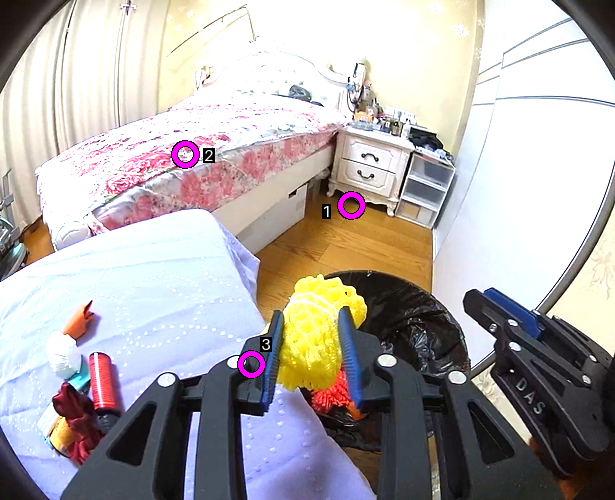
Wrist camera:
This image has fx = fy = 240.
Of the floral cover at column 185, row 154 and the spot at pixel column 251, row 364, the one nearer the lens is the spot at pixel column 251, row 364.
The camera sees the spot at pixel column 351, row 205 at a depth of 1.7 meters.
